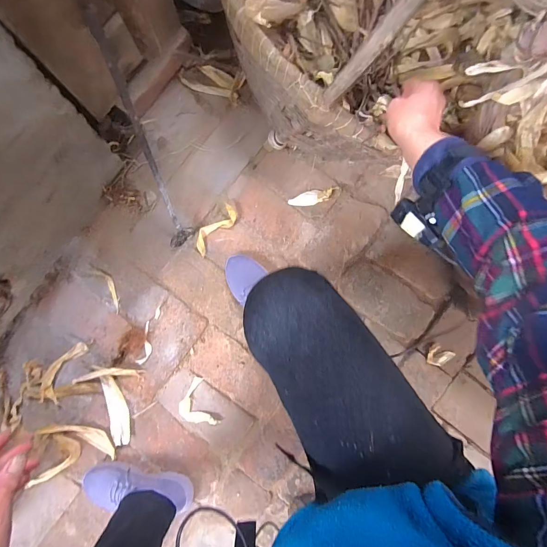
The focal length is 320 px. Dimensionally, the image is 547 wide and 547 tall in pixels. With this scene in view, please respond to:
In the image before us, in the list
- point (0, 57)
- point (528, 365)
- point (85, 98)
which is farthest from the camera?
point (85, 98)

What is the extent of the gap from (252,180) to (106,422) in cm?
67.2

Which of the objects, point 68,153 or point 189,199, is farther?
point 189,199

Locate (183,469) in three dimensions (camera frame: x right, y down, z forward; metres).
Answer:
(-0.212, 0.457, 0.723)

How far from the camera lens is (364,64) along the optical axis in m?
0.510

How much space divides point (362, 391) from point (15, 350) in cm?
80.6

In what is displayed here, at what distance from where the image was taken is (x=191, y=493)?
2.277 ft

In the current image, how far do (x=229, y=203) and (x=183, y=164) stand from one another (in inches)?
5.78

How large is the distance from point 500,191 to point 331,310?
185 millimetres

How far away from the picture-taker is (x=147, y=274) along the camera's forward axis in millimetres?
754

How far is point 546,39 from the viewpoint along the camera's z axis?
391 mm

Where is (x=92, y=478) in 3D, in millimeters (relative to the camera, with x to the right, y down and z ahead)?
(-405, 459, 685)

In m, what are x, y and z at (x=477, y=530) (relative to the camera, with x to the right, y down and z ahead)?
(0.101, 0.128, 0.159)

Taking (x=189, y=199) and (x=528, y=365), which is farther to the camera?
(x=189, y=199)

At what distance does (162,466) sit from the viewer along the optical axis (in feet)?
2.366

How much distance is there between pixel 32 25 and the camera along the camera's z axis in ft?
1.560

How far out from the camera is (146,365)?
2.423ft

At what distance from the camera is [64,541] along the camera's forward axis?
27.33 inches

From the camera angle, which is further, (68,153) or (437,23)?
(437,23)

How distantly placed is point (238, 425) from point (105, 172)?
64.5cm

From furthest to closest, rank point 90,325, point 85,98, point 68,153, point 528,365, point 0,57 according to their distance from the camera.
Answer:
point 90,325 → point 85,98 → point 68,153 → point 0,57 → point 528,365

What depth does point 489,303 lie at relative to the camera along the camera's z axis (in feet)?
0.908

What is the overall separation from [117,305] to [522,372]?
0.753m
